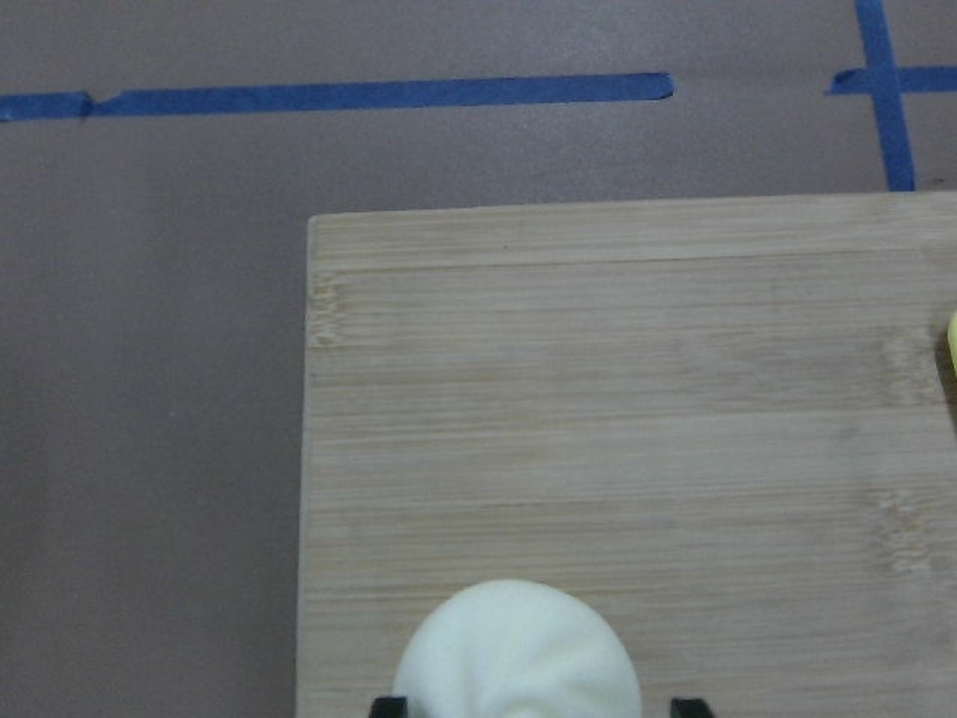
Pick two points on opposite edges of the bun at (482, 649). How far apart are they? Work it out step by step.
Real span ≈ 5.3 cm
Edges: (405, 649), (625, 649)
Apparent span = 625 − 405 = 220 px
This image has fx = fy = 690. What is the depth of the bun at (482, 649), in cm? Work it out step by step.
Depth = focal length × real span ÷ apparent span = 690 × 5.3 ÷ 220 = 16.6 cm
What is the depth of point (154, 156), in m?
0.226
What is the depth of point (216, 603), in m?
0.195
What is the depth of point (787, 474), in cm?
18.4
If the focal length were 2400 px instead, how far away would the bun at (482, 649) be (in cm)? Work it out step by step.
Depth = focal length × real span ÷ apparent span = 2400 × 5.3 ÷ 220 = 57.8 cm
